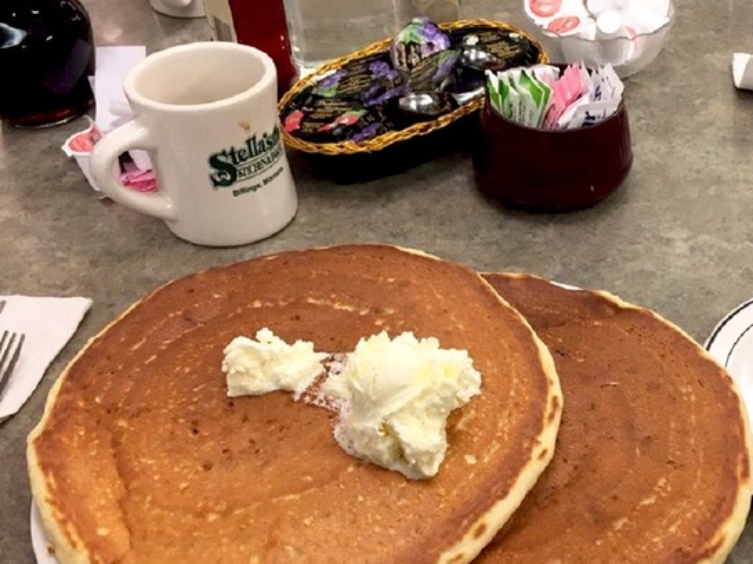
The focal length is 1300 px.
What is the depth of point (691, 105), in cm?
85.3
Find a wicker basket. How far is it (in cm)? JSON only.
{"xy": [413, 127], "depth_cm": 75.1}
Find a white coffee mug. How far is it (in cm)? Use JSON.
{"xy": [203, 144], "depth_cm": 67.0}
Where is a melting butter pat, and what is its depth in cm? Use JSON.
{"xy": [399, 400], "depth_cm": 53.2}
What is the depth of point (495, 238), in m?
0.737
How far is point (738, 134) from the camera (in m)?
0.825
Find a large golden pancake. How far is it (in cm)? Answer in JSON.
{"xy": [274, 458], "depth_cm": 54.6}
